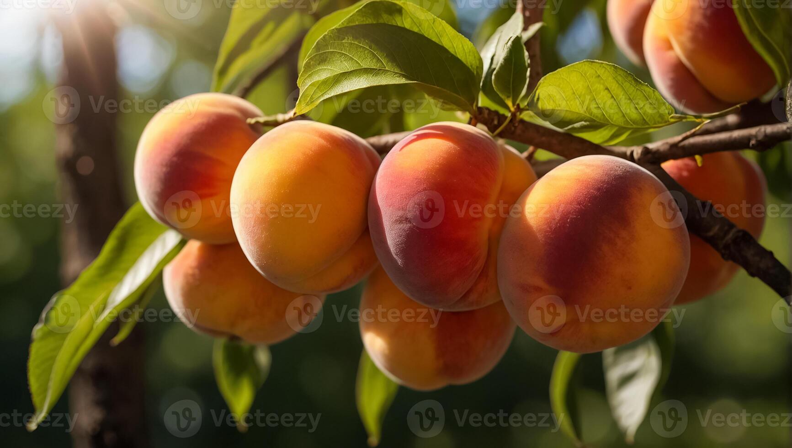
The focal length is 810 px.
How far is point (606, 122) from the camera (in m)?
0.30
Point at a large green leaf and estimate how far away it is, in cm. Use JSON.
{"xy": [96, 303], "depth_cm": 37.4}
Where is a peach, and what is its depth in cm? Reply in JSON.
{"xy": [592, 255], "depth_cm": 26.6}
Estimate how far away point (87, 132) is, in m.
0.55
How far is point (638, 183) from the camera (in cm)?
27.7
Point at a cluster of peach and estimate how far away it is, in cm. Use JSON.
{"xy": [420, 236], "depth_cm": 27.9}
